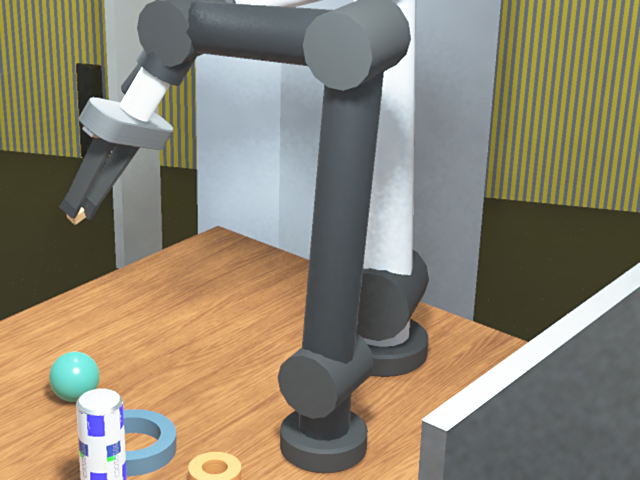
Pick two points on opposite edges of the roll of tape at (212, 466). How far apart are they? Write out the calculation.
Actual span ≈ 6.2 cm
Edge pixels: (189, 466), (240, 466)
Apparent span = 240 − 189 = 51 px
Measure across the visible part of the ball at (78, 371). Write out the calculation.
Actual span ≈ 6.5 cm
Edge pixels: (52, 389), (94, 362)
Apparent span = √((94 − 52)² + (389 − 362)²) = 50 px
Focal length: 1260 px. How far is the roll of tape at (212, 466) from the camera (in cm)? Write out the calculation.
Distance from the camera = focal length × actual span ÷ apparent span = 1260 × 6.2 ÷ 51 = 153.2 cm
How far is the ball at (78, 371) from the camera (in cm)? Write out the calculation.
Distance from the camera = focal length × actual span ÷ apparent span = 1260 × 6.5 ÷ 50 = 163.8 cm
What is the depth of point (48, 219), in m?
4.328
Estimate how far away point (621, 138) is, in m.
4.427
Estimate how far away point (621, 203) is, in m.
4.525
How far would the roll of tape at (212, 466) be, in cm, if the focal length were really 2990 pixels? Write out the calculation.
Distance from the camera = focal length × actual span ÷ apparent span = 2990 × 6.2 ÷ 51 = 363.5 cm
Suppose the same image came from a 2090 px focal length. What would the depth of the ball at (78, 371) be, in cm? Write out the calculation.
Distance from the camera = focal length × actual span ÷ apparent span = 2090 × 6.5 ÷ 50 = 271.7 cm
